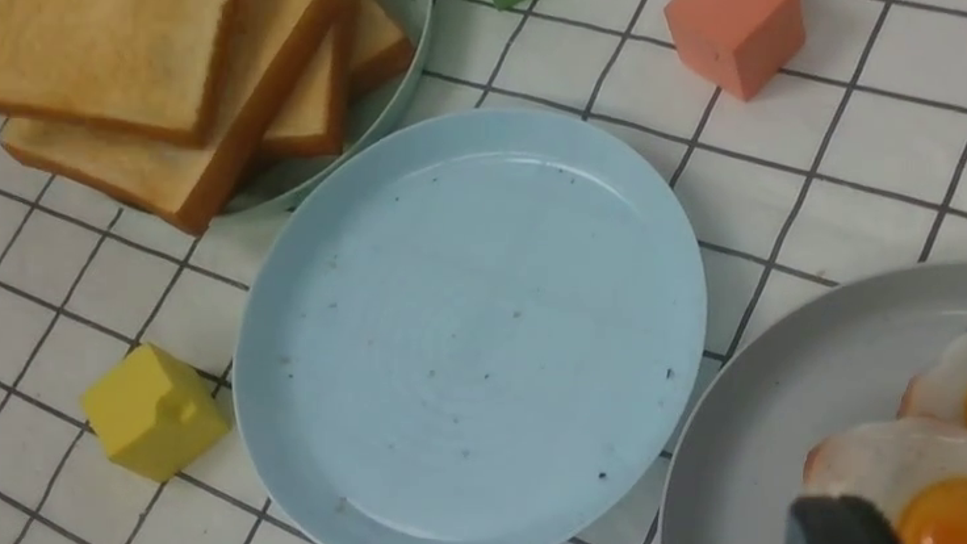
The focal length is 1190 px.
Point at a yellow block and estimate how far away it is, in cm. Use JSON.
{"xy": [154, 409], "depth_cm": 45.5}
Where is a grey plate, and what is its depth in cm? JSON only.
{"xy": [762, 419], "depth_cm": 40.7}
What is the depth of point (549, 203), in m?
0.47
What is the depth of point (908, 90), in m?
0.44
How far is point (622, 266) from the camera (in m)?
0.45
